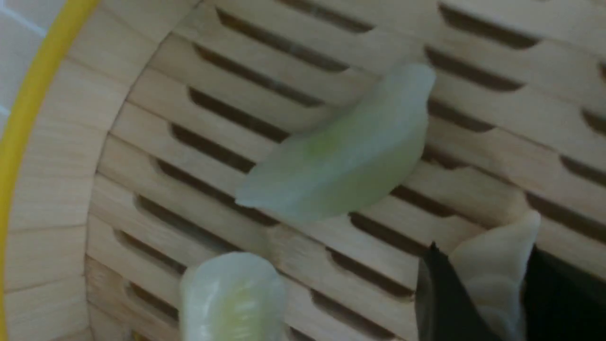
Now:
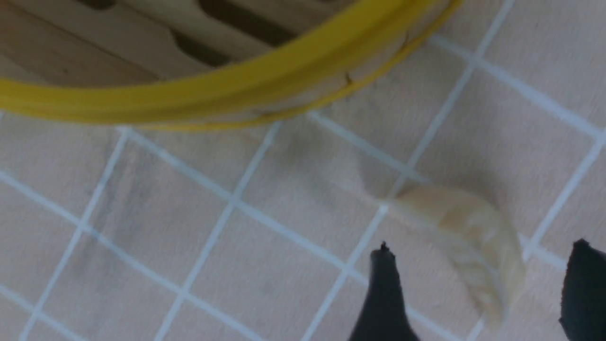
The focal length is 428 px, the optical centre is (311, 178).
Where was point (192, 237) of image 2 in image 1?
out of view
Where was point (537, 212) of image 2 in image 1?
out of view
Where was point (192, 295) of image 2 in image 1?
out of view
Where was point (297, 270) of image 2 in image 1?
out of view
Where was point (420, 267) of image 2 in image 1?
out of view
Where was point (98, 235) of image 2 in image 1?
out of view
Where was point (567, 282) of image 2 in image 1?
on the gripper
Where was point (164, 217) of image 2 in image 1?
out of view
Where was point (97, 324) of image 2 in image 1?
out of view
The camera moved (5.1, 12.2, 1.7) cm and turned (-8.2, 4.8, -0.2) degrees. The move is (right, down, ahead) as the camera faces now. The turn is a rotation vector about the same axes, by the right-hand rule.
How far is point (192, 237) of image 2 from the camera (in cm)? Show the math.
In image 1: out of view, so can't triangulate
Depth by eye: about 16.4 cm
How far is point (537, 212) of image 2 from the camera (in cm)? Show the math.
In image 1: out of view, so can't triangulate
Depth by eye: about 14.6 cm
